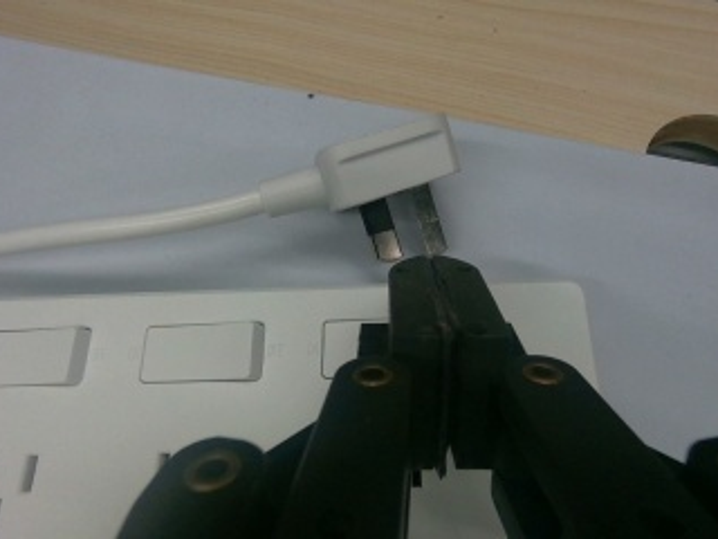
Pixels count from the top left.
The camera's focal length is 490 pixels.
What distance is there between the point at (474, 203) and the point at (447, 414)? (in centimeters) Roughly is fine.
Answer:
9 centimeters
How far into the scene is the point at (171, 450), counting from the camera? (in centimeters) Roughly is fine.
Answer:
11 centimeters
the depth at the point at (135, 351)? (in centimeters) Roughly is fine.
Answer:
12 centimeters
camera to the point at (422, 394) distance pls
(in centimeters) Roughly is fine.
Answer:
8 centimeters
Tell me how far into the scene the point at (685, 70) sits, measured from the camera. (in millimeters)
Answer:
184 millimeters
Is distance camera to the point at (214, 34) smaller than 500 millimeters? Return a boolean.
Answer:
true
